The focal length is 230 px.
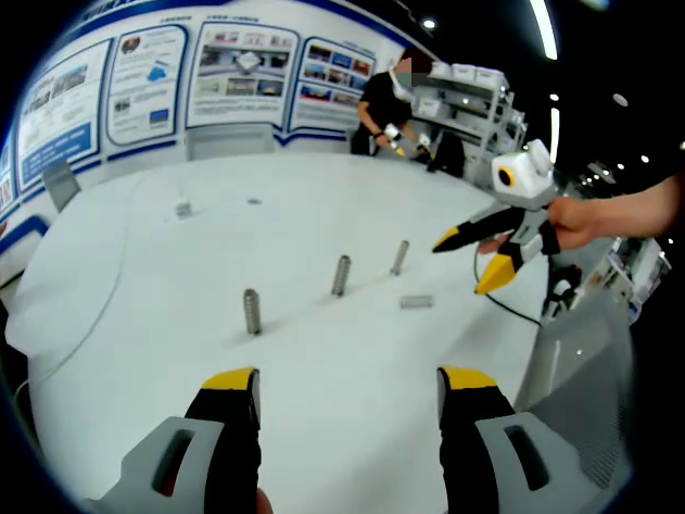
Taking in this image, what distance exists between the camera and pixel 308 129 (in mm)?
2171

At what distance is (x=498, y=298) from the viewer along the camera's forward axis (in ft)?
1.180

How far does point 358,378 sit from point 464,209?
2.776 feet

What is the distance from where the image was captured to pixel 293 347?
0.732ft

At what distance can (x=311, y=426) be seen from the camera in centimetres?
15.7

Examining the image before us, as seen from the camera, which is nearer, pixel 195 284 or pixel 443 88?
pixel 195 284

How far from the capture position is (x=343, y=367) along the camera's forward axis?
8.38 inches

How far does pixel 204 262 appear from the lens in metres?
0.299

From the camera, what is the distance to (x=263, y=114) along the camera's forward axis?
5.840ft

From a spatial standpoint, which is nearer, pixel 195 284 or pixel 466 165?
pixel 195 284

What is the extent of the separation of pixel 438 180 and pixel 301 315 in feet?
4.100

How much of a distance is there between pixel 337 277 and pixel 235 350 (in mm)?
149

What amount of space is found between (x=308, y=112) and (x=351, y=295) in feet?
7.736

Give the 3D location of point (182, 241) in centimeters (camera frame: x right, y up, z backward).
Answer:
(-27.4, 2.8, -32.7)

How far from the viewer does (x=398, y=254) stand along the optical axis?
1.129 ft

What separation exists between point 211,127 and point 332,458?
1.123 metres

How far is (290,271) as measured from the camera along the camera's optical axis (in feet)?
1.060

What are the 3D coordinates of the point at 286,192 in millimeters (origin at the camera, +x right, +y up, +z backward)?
(-148, 168, -576)

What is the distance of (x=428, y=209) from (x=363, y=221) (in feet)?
1.002

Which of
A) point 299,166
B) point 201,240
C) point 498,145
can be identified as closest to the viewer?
point 201,240

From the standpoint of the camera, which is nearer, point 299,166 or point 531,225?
point 531,225

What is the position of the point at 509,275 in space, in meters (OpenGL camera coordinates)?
(0.157, -0.016, -0.175)

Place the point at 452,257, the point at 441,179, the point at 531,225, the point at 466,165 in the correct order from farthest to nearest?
the point at 466,165, the point at 441,179, the point at 452,257, the point at 531,225
